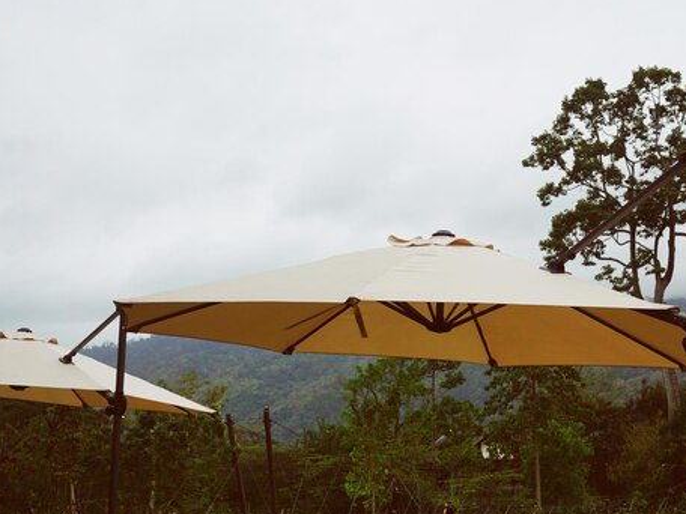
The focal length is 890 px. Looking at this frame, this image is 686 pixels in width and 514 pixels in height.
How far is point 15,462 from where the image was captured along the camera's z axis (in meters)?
18.4

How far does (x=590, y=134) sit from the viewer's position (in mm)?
24944

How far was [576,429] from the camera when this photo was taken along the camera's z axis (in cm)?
2478

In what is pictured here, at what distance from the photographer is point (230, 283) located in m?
3.66

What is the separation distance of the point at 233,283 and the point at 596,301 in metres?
1.45

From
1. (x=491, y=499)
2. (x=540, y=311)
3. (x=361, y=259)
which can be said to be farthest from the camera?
(x=491, y=499)

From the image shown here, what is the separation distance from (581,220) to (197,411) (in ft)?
59.6

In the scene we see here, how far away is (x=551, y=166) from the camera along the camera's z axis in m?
24.6

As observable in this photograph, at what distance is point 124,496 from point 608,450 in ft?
53.4

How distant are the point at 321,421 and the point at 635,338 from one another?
78.7 feet

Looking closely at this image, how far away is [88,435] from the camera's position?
18.6 meters

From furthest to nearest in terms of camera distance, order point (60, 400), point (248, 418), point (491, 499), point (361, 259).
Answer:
point (248, 418), point (491, 499), point (60, 400), point (361, 259)

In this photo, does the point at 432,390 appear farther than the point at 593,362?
Yes

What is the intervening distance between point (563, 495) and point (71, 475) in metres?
13.7

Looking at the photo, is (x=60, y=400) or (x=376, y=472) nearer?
(x=60, y=400)

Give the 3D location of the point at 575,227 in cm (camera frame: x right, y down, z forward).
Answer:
(619, -78, 2339)

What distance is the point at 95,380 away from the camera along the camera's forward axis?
588cm

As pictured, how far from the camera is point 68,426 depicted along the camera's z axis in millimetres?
18793

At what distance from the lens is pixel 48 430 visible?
62.4 ft

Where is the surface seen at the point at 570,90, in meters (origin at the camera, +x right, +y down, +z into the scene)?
(6.49, -4.74, 25.02)

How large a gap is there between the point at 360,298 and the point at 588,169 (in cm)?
2241

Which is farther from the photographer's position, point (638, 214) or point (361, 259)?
point (638, 214)

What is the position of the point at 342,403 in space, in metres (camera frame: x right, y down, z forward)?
(-0.04, 8.96, 54.31)
